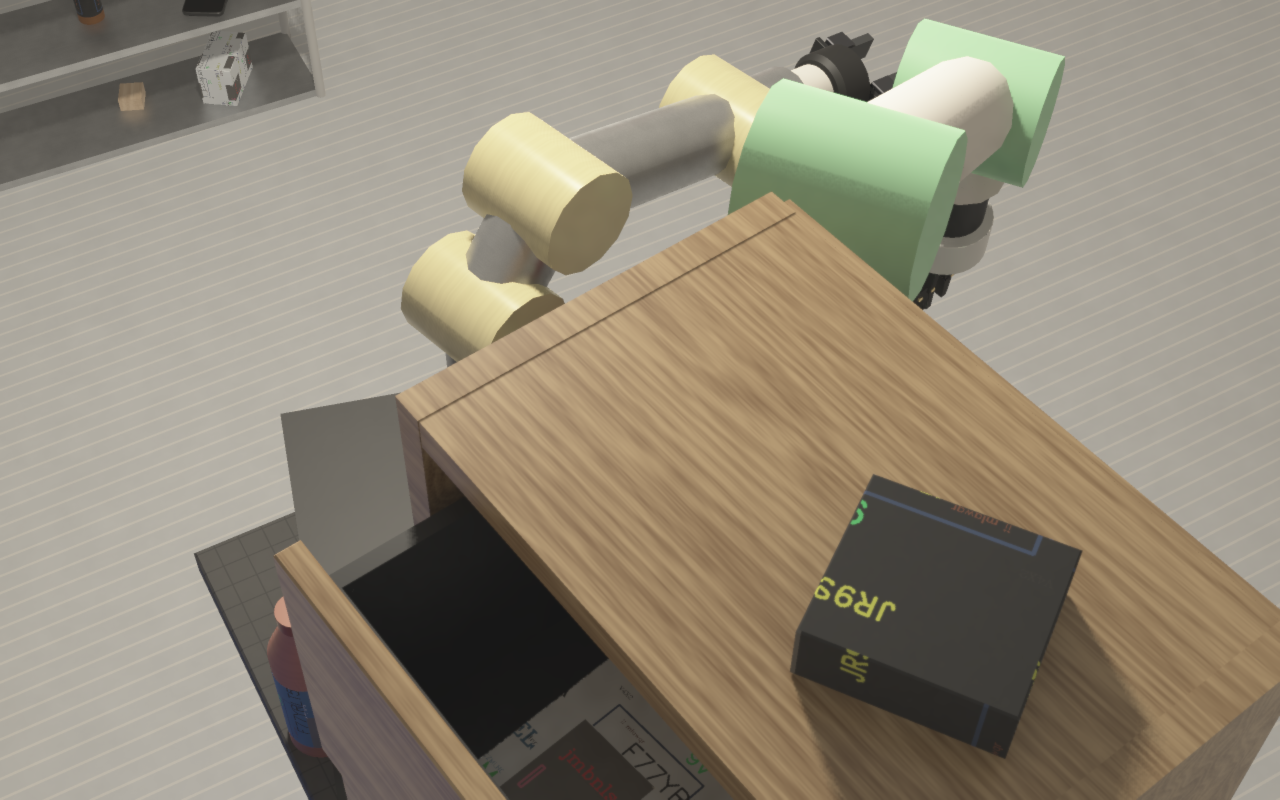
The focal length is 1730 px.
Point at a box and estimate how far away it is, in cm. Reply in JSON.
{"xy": [935, 614], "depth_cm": 57.9}
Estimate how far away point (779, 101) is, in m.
0.926
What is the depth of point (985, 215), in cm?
135.5
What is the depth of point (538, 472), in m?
0.650
